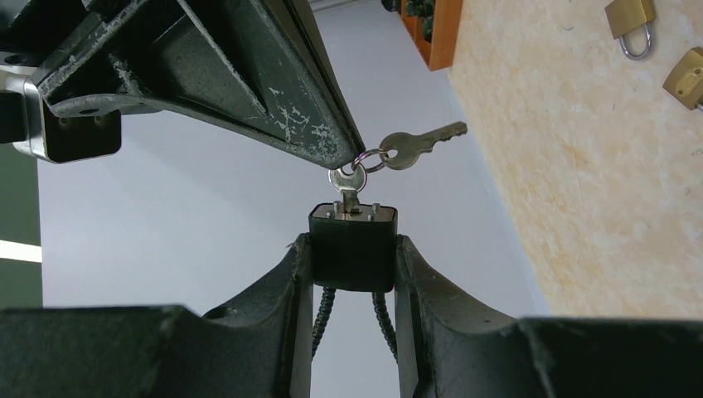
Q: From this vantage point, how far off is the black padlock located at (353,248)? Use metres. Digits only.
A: 0.133
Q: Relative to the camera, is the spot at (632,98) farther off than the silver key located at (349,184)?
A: Yes.
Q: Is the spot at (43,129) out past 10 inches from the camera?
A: No.
